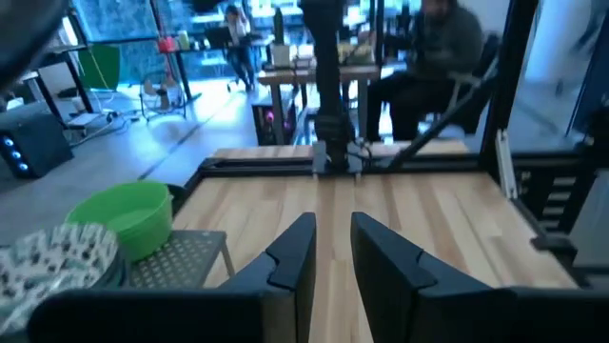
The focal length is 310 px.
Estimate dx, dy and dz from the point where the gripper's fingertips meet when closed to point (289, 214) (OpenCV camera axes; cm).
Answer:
(-4.6, 6.7, 55.4)

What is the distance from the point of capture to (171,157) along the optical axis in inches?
125.26

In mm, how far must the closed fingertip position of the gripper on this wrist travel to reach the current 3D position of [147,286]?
318

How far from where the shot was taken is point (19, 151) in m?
2.89

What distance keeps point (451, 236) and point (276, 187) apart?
1.334ft

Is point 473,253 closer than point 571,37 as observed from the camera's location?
Yes

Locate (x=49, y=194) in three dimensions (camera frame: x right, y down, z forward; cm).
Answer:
(-226.4, 17.9, 268.8)

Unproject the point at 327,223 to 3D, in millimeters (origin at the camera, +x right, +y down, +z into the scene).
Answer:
(43, 99, 629)

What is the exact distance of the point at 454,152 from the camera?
81.0 centimetres

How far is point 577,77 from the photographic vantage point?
10.972ft

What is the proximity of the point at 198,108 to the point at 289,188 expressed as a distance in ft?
13.72

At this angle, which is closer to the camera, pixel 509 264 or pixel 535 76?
pixel 509 264

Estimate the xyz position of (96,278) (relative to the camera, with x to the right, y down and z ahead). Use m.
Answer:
(-0.175, 0.087, 0.254)

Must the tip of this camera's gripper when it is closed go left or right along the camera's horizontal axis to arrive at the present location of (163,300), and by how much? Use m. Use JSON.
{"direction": "left", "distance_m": 0.027}

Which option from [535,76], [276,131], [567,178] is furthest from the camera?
[535,76]

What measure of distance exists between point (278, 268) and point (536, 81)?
4.67 metres

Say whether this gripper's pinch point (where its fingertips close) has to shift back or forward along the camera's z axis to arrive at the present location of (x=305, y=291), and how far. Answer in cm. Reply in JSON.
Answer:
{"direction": "back", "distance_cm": 3.6}

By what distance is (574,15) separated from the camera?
3.17 m

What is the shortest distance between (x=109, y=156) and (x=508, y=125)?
12.208 feet

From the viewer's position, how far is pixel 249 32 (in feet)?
13.44

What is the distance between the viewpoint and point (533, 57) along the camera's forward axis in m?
3.55

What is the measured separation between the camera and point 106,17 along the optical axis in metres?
4.22

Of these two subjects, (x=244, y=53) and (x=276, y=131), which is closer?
(x=276, y=131)

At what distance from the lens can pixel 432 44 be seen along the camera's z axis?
1.87m

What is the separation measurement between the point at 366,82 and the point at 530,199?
1303 mm

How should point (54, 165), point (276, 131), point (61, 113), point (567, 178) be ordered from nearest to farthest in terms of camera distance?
point (567, 178) → point (276, 131) → point (54, 165) → point (61, 113)

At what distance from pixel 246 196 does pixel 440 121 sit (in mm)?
487
